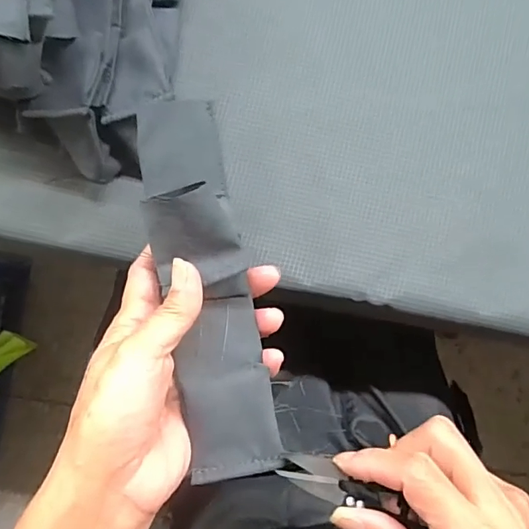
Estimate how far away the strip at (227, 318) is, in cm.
24.5
